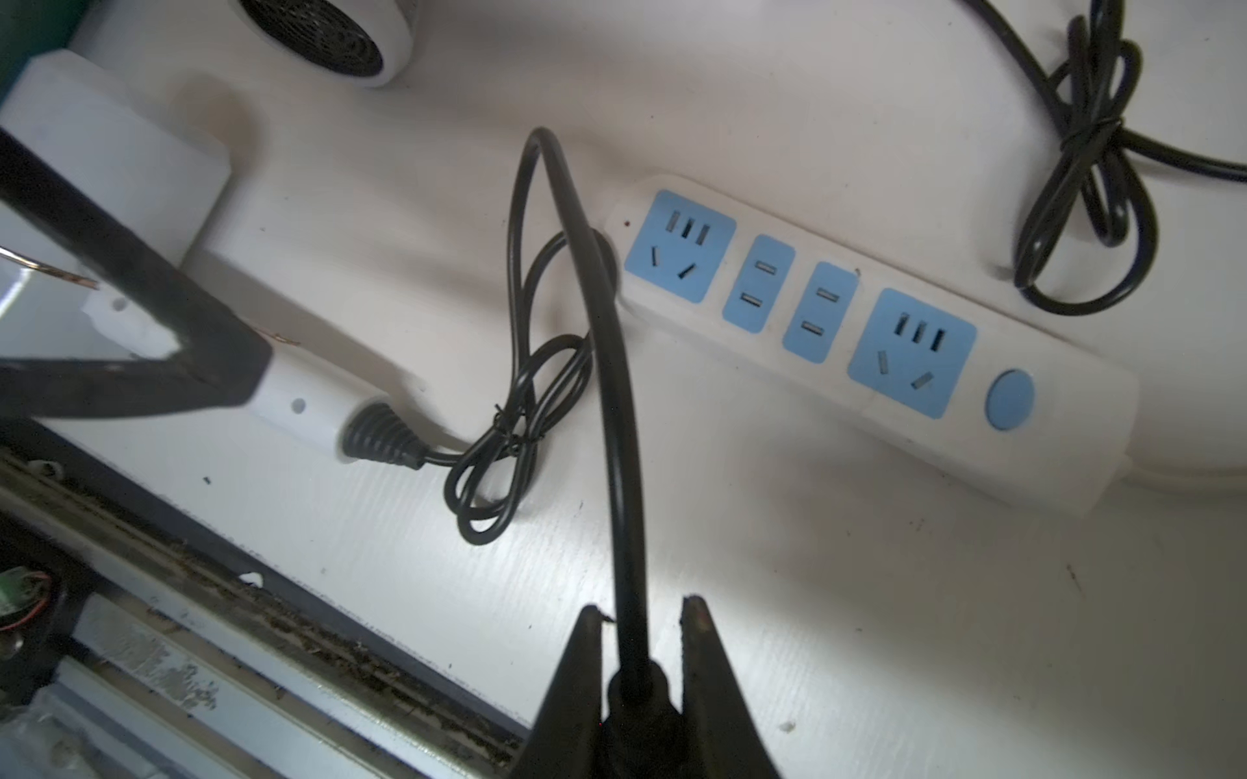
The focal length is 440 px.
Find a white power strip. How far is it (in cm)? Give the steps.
Pixel: (877, 324)
Edge pixels: (834, 409), (898, 271)
Size in pixels = √((898 - 834)² + (409 - 271)²) = 152 px
True size ≈ 5.3 cm
Distance = focal length · true size / size in pixels = 440 · 5.3 / 152 = 15.3 cm
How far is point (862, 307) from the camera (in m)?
0.158
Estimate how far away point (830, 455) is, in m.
0.180
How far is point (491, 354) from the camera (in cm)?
20.2
